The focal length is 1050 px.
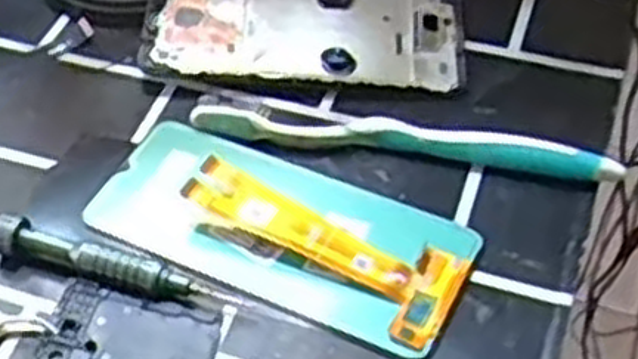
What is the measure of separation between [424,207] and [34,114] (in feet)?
0.616

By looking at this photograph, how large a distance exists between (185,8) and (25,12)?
9.5 centimetres

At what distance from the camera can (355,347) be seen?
40.4 centimetres

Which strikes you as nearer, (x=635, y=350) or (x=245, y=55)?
(x=245, y=55)

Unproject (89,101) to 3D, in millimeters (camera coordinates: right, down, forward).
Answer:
(-110, -37, 495)

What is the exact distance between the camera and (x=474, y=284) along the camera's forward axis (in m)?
0.428

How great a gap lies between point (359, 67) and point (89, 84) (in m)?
0.132

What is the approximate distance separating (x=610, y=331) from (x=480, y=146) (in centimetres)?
98.1

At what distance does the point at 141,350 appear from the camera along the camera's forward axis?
1.303 ft

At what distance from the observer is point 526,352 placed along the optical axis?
15.93 inches

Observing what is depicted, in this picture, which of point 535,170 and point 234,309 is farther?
point 535,170

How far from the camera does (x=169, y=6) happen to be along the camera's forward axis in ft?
1.697

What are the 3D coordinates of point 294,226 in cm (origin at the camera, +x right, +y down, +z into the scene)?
(-1.0, 1.9, 43.4)

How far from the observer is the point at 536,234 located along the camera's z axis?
0.451 m

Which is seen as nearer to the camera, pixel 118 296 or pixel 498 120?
pixel 118 296

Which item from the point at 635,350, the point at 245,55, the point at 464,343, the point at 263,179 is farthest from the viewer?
the point at 635,350

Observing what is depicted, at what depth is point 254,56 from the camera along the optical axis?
50.6 centimetres

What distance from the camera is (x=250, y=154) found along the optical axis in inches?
18.35

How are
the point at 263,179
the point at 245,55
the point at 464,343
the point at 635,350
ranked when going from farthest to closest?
the point at 635,350 > the point at 245,55 > the point at 263,179 > the point at 464,343

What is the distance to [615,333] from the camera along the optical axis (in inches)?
54.24

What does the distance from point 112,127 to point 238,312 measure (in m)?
0.121

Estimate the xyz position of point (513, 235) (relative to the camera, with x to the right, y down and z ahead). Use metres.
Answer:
(0.080, 0.023, 0.446)

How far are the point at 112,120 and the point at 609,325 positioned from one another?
1.030 metres
